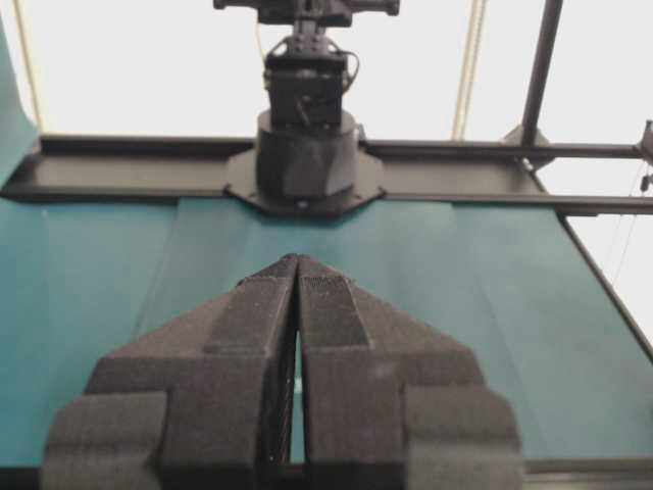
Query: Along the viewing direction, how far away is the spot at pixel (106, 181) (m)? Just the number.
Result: 0.808
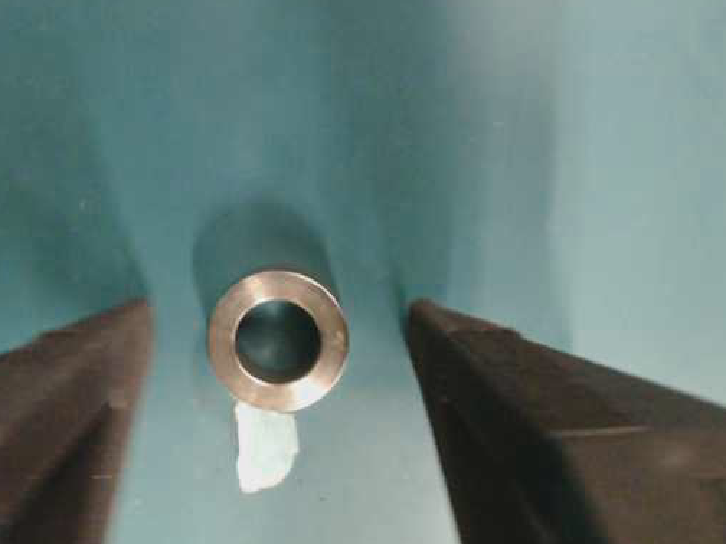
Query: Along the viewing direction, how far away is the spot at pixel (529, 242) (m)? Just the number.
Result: 0.171
